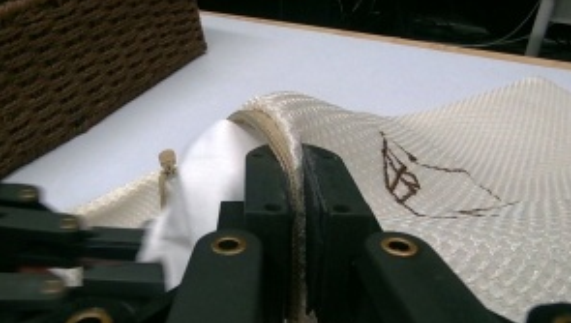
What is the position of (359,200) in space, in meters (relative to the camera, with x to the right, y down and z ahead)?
(0.014, 0.008, 0.083)

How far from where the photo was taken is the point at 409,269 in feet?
0.213

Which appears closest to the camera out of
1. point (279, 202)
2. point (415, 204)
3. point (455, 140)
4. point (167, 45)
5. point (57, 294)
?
point (279, 202)

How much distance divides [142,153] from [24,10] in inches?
5.55

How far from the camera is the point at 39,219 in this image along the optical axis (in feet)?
0.487

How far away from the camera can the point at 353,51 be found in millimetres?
452

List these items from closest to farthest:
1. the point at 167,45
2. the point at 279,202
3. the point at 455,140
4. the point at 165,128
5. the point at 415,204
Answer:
the point at 279,202, the point at 415,204, the point at 455,140, the point at 165,128, the point at 167,45

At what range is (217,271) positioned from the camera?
0.208ft

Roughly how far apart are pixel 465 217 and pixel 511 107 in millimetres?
124

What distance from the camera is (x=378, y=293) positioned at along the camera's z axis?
65 mm

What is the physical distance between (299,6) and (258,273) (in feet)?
5.336

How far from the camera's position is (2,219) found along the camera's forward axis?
0.142 meters

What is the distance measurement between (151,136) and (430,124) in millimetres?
225

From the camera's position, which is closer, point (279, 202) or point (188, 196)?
point (279, 202)

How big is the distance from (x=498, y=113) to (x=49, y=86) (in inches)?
13.89

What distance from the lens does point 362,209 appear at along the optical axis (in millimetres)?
79

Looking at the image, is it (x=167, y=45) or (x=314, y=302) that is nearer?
(x=314, y=302)

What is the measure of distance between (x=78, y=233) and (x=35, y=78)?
0.770ft

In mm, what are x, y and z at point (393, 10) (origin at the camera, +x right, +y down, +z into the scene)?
(436, -613, 1747)

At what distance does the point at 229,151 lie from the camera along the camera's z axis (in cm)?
14.4

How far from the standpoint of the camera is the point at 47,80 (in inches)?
13.16

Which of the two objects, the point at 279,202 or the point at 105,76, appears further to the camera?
the point at 105,76

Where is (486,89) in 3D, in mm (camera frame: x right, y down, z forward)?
(171, -61, 372)
